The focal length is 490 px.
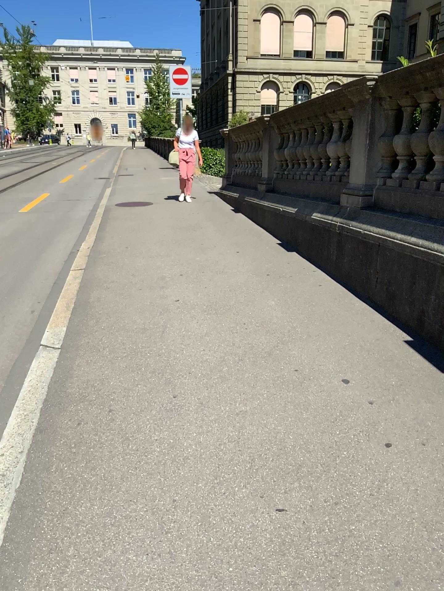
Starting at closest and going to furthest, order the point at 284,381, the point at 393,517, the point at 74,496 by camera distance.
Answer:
the point at 393,517 < the point at 74,496 < the point at 284,381

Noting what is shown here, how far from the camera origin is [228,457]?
7.00 feet

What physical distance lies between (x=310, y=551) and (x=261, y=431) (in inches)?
27.6

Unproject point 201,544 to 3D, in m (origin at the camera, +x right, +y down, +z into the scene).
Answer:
(-0.07, 0.86, 1.69)

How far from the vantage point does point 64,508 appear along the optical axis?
1874 mm

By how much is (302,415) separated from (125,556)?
1094 mm

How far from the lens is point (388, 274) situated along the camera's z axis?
11.9 feet

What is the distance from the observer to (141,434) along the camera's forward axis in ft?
7.58

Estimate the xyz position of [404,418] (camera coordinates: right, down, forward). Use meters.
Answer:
(0.88, 0.60, 2.38)

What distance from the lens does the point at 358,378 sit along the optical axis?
109 inches

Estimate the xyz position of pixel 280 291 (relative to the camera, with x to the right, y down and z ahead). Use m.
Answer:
(0.48, -0.02, 4.20)

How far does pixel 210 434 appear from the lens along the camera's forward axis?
2297mm

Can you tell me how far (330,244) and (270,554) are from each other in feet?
11.4

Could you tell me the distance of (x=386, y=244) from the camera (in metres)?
3.66

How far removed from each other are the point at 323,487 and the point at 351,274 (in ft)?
8.55

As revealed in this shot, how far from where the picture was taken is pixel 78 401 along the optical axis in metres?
2.60

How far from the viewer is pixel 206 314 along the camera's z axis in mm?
3736

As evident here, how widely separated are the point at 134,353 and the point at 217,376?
2.05ft

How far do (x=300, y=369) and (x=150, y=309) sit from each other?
4.72ft

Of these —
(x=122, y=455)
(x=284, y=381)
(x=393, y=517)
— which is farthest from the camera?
(x=284, y=381)

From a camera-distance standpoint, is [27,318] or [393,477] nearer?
[393,477]

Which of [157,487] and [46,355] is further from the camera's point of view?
[46,355]
